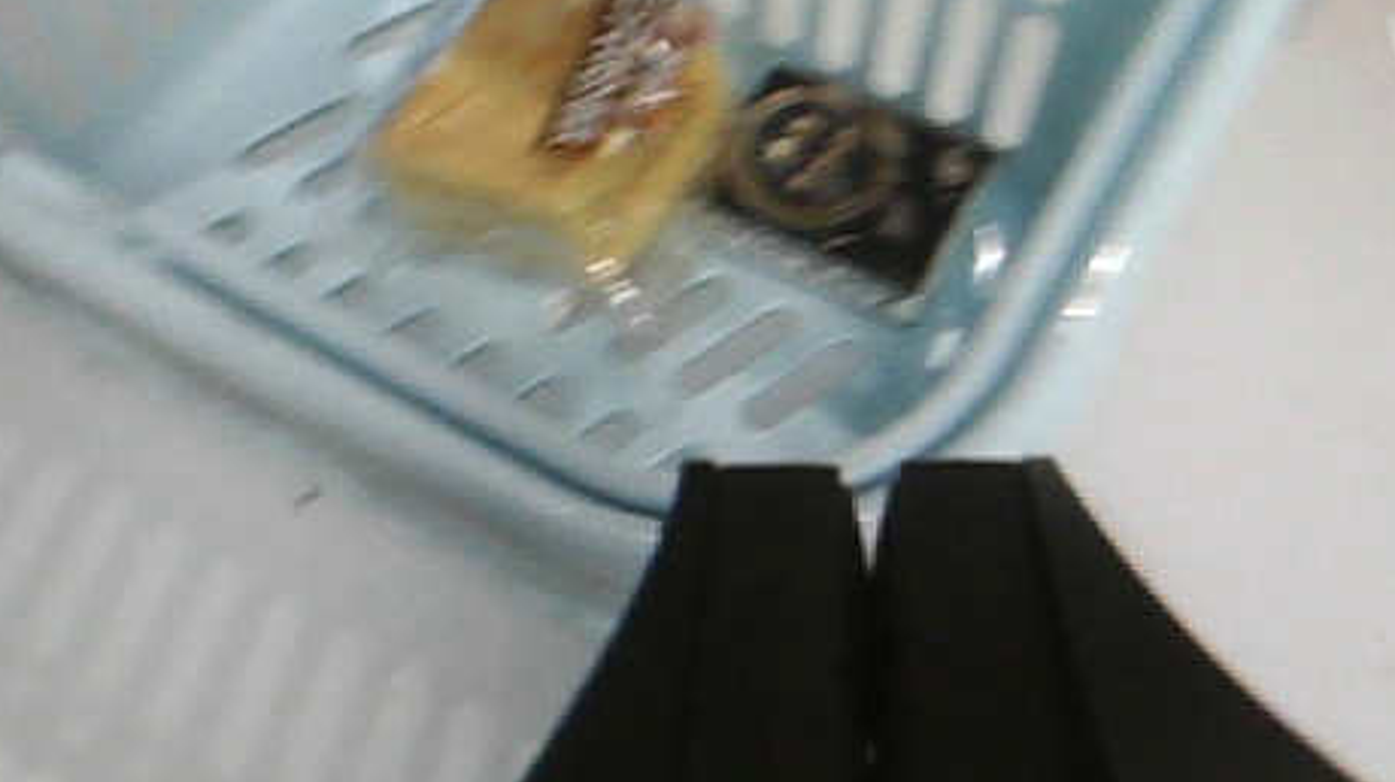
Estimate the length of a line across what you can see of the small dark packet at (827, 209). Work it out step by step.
Actual span ≈ 5.7 cm
Edges: (796, 269), (883, 103)
Span in the image = sqrt((883 - 796)^2 + (269 - 103)^2) = 187 px
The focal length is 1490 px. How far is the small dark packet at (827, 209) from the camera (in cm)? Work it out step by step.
Distance = focal length * actual span / span in the image = 1490 * 5.7 / 187 = 45.4 cm
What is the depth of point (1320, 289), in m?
0.450
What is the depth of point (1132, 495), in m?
0.410
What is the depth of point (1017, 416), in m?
0.218
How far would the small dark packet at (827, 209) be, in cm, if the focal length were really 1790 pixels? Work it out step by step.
Distance = focal length * actual span / span in the image = 1790 * 5.7 / 187 = 54.6 cm
